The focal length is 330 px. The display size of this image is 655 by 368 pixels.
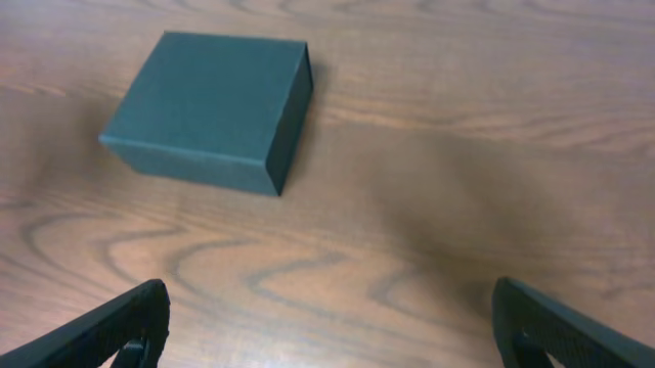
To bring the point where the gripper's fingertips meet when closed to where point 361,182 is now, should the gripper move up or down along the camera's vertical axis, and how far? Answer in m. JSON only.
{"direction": "up", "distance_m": 0.035}

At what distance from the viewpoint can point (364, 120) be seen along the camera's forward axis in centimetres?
45.0

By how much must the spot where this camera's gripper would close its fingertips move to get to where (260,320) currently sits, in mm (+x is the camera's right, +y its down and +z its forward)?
(-67, 109, 251)

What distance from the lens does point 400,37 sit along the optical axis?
51.6cm

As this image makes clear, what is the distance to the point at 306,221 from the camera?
1.283ft

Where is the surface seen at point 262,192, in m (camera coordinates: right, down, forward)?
(-0.075, 0.012, 0.402)

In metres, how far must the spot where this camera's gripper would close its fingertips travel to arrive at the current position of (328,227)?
0.29

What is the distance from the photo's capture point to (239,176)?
37.2 centimetres

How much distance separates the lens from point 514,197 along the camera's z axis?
381mm

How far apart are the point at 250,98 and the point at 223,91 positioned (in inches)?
1.40

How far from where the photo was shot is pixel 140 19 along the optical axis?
0.60 meters

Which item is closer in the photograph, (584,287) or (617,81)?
(584,287)

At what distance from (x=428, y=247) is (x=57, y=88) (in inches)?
24.21

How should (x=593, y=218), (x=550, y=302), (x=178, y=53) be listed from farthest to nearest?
(x=178, y=53), (x=593, y=218), (x=550, y=302)

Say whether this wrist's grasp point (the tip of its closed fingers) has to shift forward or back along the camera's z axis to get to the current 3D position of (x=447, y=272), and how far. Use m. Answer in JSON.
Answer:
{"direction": "forward", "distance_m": 0.255}

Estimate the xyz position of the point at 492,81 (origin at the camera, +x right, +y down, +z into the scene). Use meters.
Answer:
(0.235, -0.141, 0.460)

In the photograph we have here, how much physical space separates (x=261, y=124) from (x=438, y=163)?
0.22 m

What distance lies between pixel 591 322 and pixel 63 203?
0.54 metres

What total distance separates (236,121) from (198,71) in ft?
0.33

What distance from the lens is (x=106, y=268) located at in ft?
1.27

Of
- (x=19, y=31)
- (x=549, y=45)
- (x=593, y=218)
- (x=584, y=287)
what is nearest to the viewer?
(x=584, y=287)

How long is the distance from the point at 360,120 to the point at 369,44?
0.15 metres

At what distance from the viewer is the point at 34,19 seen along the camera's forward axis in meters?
0.63

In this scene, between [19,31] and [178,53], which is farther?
[19,31]

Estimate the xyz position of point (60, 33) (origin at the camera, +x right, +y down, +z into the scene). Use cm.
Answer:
(-48.1, -27.3, 60.0)

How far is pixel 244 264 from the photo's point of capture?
0.37 metres

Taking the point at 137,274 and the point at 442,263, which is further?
the point at 137,274
